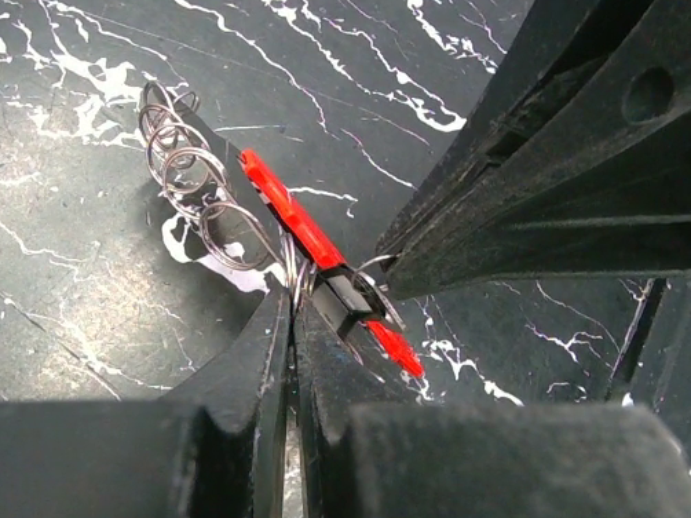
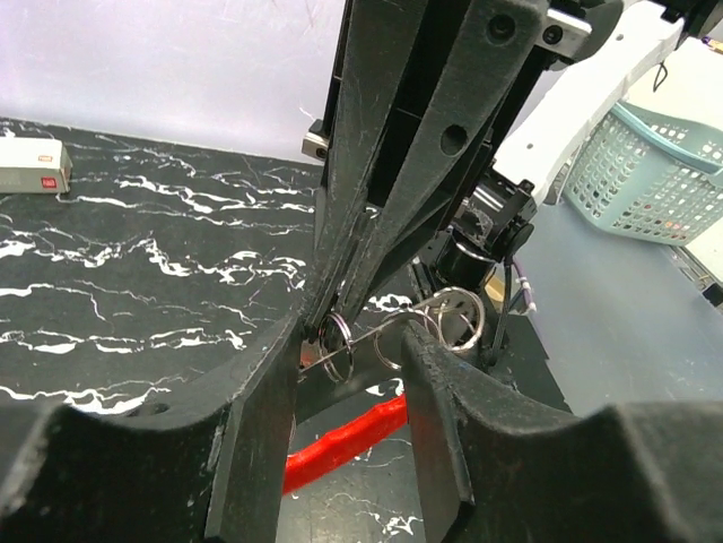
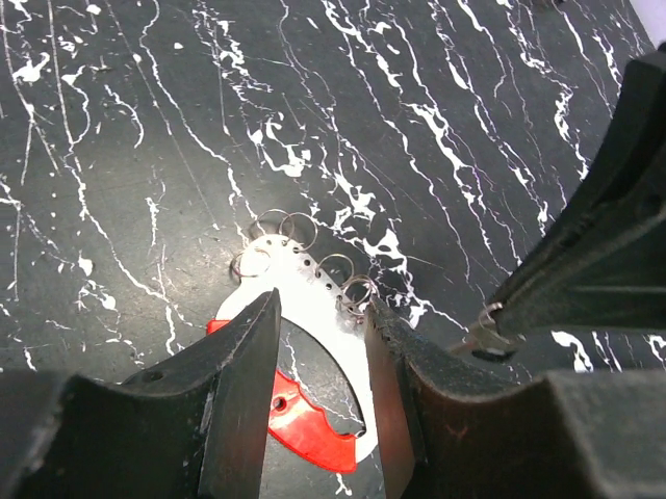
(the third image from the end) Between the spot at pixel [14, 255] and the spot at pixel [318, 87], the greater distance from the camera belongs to the spot at pixel [318, 87].
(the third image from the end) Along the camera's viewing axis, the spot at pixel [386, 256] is fifteen centimetres out.
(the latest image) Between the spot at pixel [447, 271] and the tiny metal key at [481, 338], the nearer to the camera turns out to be the tiny metal key at [481, 338].
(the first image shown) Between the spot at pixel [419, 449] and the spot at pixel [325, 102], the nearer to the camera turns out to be the spot at pixel [419, 449].
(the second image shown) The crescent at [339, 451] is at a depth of eighteen centimetres.
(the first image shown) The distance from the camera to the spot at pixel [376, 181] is twenty-six centimetres.
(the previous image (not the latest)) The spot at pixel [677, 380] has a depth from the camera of fifty-two centimetres.
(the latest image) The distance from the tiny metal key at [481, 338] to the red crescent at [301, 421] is eleven centimetres.
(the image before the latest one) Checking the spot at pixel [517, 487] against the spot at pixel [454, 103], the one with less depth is the spot at pixel [517, 487].
